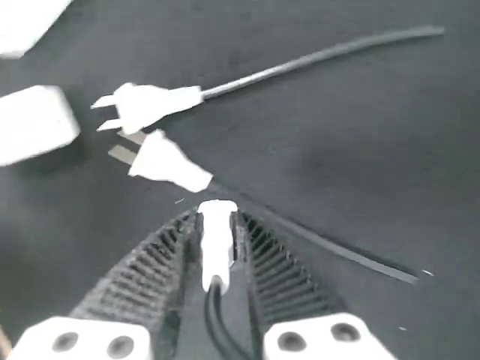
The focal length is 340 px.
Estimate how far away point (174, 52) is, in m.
0.179
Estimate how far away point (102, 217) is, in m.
0.200
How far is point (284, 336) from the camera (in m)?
0.075
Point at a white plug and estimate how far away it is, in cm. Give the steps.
Pixel: (142, 104)
Edge pixels: (138, 86), (154, 121)
Apparent size = √((154 - 138)² + (121 - 86)²) = 38 px
Physical size ≈ 2.0 cm
Distance = focal length · physical size / apparent size = 340 · 2.0 / 38 = 17.9 cm
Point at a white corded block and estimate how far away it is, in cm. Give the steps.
Pixel: (39, 124)
Edge pixels: (21, 91), (41, 153)
Apparent size = √((41 - 21)² + (153 - 91)²) = 65 px
Physical size ≈ 3.1 cm
Distance = focal length · physical size / apparent size = 340 · 3.1 / 65 = 16.2 cm
